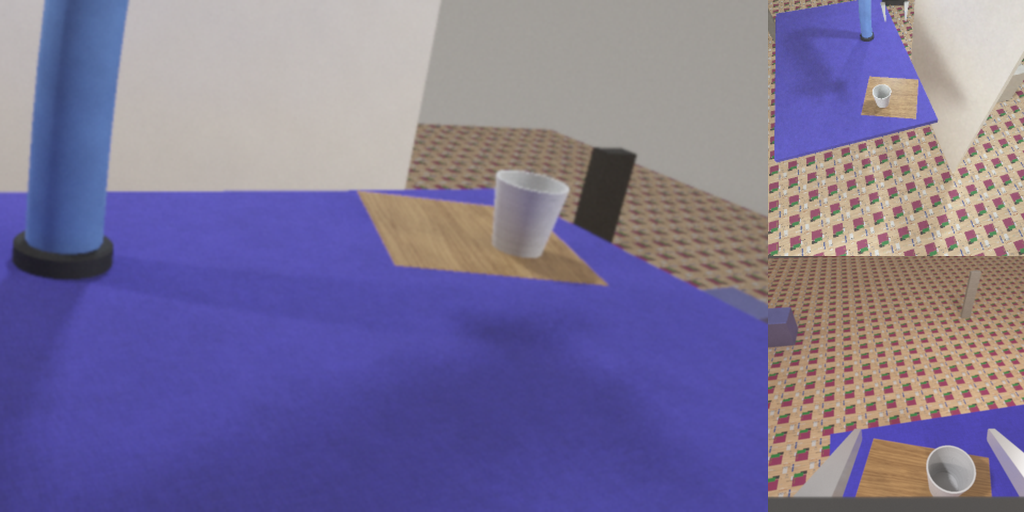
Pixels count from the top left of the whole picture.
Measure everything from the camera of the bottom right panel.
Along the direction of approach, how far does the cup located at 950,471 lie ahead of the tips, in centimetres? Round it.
29 centimetres

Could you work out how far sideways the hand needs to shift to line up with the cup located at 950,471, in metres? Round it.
right by 0.08 metres

